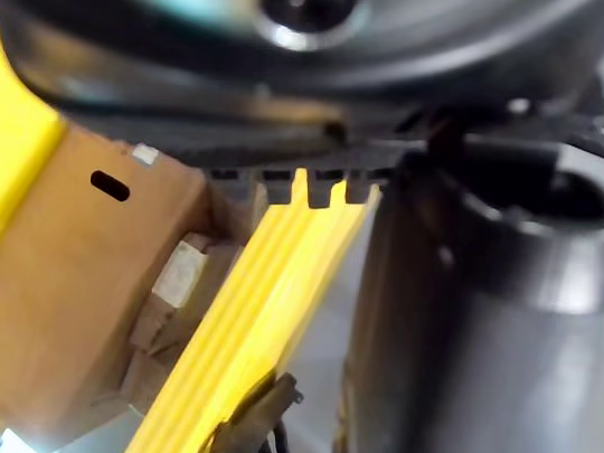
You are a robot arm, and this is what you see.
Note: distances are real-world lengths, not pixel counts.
* **straight-line distance the point at [252, 321] to the point at [198, 413]:** 9.2 centimetres
* **Euclidean distance the point at [8, 152] to the point at [121, 230]:** 23.4 centimetres
* **the point at [480, 399] camera depth:** 4.5 centimetres
* **the point at [252, 321] depth value:** 29.6 centimetres
* **distance camera to the point at [198, 413]:** 29.3 centimetres
* **depth of the point at [194, 216]:** 52.1 centimetres
